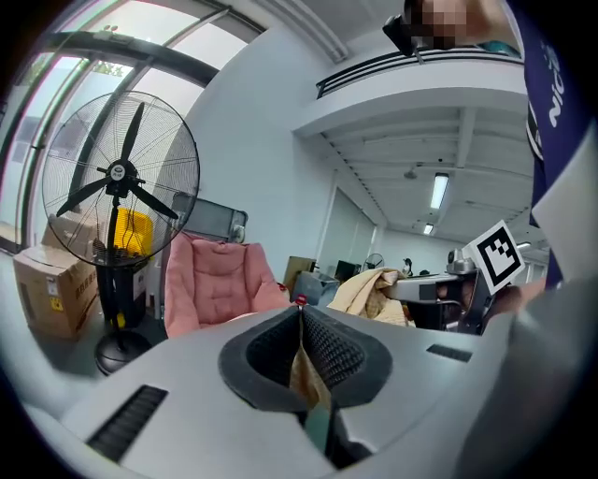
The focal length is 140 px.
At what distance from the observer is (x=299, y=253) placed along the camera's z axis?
2347 mm

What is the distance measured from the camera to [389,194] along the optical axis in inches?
130.44

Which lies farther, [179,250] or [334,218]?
[334,218]

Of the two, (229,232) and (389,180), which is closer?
(229,232)

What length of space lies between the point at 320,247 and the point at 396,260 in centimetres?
367.6

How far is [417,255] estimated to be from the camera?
407.5 cm

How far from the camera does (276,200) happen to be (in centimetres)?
182.0

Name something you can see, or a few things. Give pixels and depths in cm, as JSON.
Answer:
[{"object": "pink chair", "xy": [218, 285], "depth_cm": 81.7}]

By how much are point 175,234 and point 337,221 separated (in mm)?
3039

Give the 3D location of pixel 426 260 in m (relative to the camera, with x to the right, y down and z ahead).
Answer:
(4.342, 0.789, 3.843)

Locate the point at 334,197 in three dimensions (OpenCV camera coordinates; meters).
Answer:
(0.686, -0.784, 2.696)

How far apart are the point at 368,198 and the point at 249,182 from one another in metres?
3.54

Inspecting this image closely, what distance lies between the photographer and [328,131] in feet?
6.28

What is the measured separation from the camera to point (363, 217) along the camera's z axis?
4301 mm

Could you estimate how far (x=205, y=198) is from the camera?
1217 millimetres

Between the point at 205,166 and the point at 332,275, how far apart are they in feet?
11.06

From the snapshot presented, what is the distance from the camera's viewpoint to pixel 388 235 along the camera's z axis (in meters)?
4.88

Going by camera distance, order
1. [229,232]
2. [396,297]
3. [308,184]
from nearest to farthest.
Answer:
1. [396,297]
2. [229,232]
3. [308,184]
